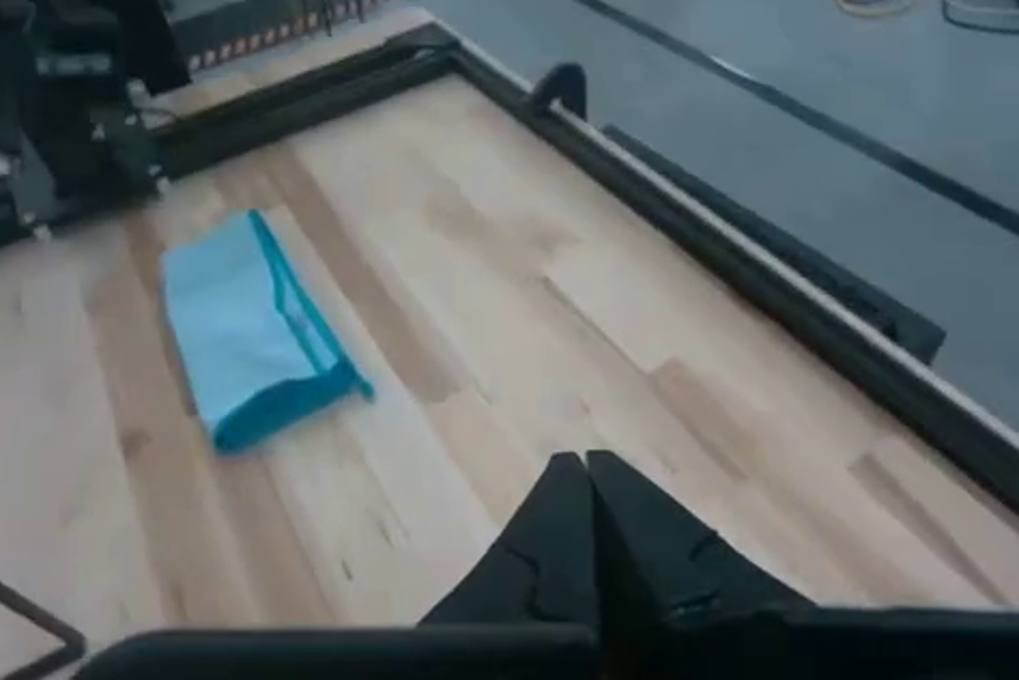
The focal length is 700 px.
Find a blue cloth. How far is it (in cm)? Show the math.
Position in the image: (267, 364)
Edges: (186, 365), (309, 304)
Apparent span = √((309 - 186)² + (365 - 304)²) = 137 px
Real span ≈ 9.2 cm
Depth = focal length · real span / apparent span = 700 · 9.2 / 137 = 47.0 cm
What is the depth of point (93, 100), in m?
0.481
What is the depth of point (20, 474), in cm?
44.0
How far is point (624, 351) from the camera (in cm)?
45.7
